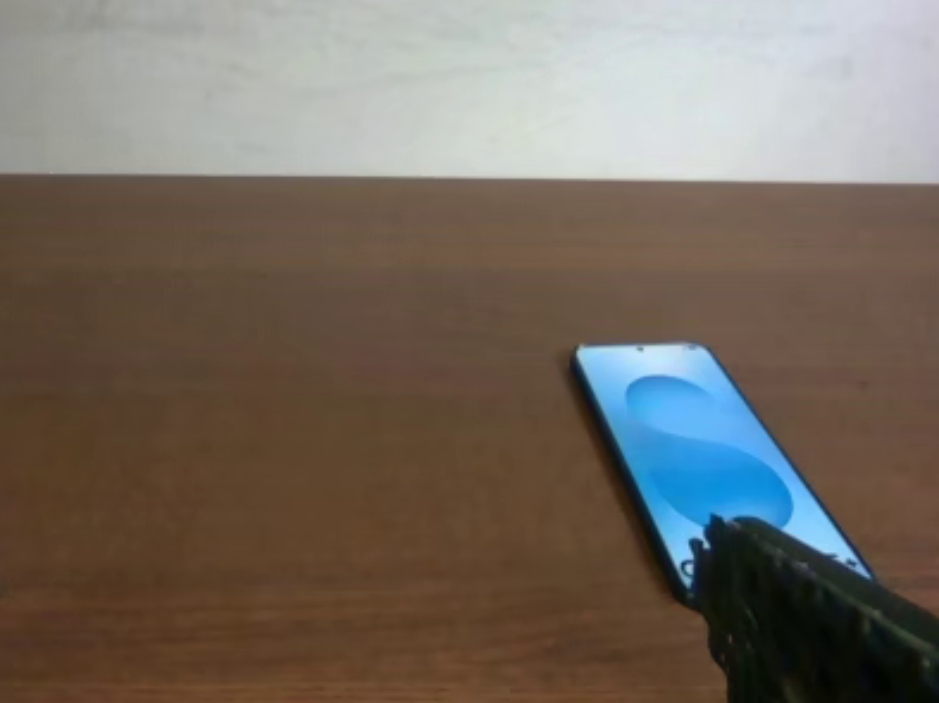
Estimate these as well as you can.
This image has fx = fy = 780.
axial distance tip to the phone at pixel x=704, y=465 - 8 in.
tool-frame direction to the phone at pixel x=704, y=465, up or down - Down.
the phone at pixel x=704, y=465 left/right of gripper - Right.
